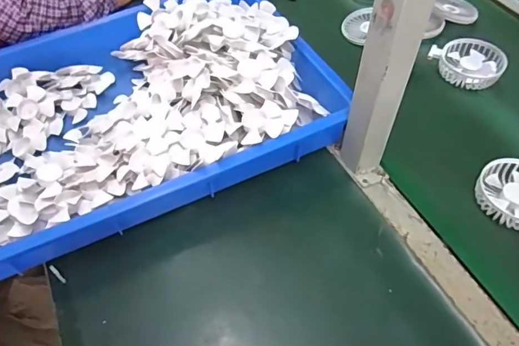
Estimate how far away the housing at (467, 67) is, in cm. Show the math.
Edge pixels: (428, 51), (503, 73)
Physical size: about 12.1 cm
Size in the image = sqrt((503 - 428)^2 + (73 - 51)^2) = 78 px
Focal length: about 440 px
Depth = focal length * physical size / size in the image = 440 * 12.1 / 78 = 68.3 cm
